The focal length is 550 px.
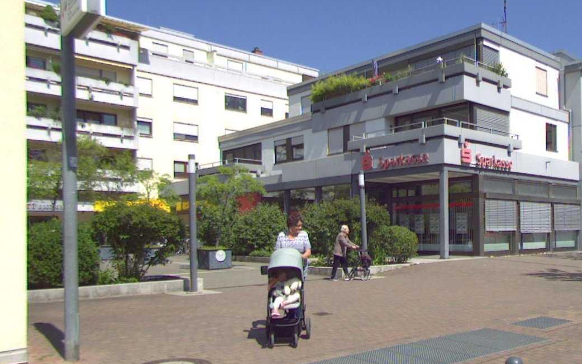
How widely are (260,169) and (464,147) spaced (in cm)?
1496

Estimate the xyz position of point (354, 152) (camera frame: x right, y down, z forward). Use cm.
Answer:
(281, -125, 2418)

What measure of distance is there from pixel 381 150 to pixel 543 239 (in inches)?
367

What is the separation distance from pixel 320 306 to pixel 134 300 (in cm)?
407

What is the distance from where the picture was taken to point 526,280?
13099 mm

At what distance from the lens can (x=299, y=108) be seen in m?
34.3

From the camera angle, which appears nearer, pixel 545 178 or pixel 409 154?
pixel 409 154

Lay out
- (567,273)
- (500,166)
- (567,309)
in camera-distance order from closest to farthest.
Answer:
1. (567,309)
2. (567,273)
3. (500,166)

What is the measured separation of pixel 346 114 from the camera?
90.6ft

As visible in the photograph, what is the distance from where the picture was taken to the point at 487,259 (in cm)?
1938

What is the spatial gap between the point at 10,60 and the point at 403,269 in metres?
13.2

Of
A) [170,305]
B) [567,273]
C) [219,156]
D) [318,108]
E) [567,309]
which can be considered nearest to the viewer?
[567,309]

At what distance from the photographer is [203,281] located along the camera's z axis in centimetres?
1564

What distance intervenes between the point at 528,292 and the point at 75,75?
9.27 meters

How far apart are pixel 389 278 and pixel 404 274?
1.20 meters

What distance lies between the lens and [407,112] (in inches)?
991

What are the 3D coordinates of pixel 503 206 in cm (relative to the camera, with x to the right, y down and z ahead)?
(885, 92, 2212)

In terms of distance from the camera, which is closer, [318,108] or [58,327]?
[58,327]

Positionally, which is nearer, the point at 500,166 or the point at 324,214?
the point at 324,214

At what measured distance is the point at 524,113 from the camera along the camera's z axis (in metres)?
24.7

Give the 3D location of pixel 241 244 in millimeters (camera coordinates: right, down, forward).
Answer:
(-2262, 2865, 26790)

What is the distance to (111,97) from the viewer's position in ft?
123

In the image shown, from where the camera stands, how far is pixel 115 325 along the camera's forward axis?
821cm
